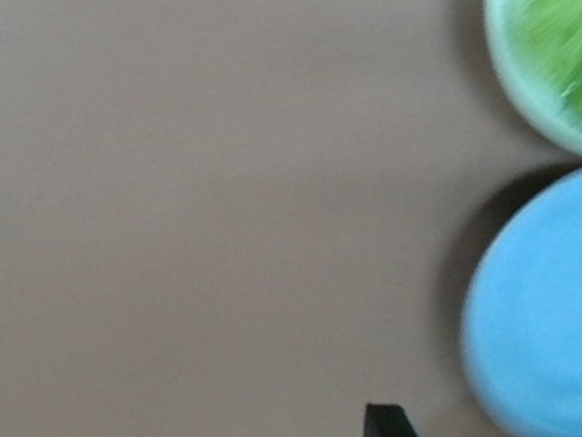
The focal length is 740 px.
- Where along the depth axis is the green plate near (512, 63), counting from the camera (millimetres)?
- Looks like 453 mm.
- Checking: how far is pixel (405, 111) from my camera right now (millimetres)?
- Roughly 469 mm from the viewpoint.
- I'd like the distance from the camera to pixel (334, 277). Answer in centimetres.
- It's about 49.5 cm away.
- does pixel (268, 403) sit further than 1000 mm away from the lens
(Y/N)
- N.
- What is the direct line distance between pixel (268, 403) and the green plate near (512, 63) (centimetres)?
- roughly 26.9 cm
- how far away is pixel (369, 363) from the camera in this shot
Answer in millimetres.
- Around 516 mm.
